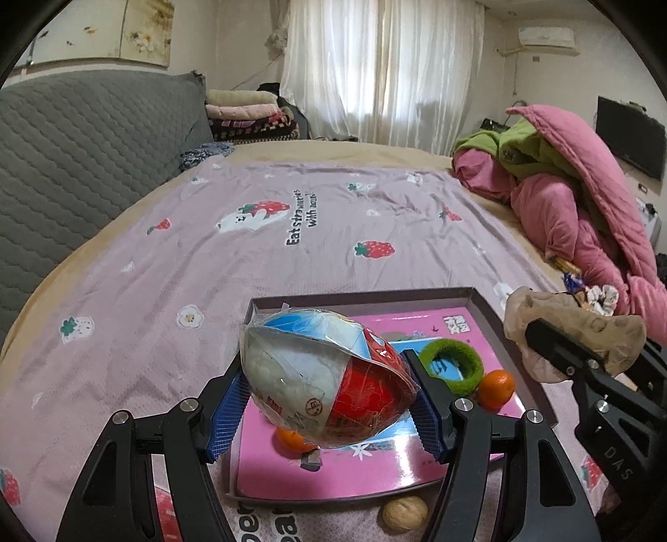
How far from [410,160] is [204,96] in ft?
4.596

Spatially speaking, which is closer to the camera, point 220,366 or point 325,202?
point 220,366

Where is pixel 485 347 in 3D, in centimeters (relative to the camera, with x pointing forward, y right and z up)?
(27.0, 19.2, -7.6)

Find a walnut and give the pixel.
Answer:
[405,515]

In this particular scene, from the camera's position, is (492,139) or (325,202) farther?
(492,139)

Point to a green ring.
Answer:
(452,367)

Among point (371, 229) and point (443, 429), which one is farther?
point (371, 229)

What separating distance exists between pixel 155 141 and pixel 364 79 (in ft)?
7.132

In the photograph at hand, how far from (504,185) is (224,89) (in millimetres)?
2549

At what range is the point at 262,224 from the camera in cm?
49.5

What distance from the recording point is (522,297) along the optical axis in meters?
0.126

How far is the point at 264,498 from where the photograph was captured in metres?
0.146

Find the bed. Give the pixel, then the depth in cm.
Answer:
(209, 259), 39.3 cm

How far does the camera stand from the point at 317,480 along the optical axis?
0.163 metres

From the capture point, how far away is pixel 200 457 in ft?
0.186

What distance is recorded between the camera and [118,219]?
1.830 ft

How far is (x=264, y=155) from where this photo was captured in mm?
1101

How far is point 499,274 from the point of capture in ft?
1.312

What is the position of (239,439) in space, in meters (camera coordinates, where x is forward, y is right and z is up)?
(0.186, -0.079, -0.134)

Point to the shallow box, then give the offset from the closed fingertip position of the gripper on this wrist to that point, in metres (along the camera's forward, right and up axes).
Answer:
(481, 303), offset (0.177, 0.207, 0.011)

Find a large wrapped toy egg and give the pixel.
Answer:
(325, 375)

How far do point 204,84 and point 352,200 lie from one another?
1.645 metres
